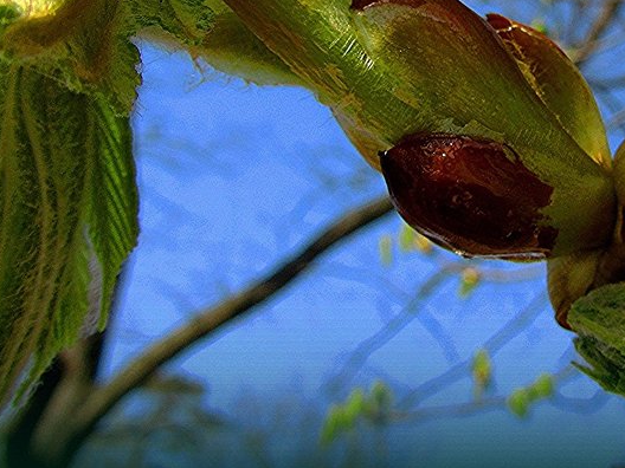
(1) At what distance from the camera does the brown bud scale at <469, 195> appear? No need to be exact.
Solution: 0.12 m
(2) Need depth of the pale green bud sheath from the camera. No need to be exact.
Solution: 0.12 m
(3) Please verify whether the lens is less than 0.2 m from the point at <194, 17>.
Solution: yes
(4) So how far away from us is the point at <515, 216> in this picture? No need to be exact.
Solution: 0.12 m
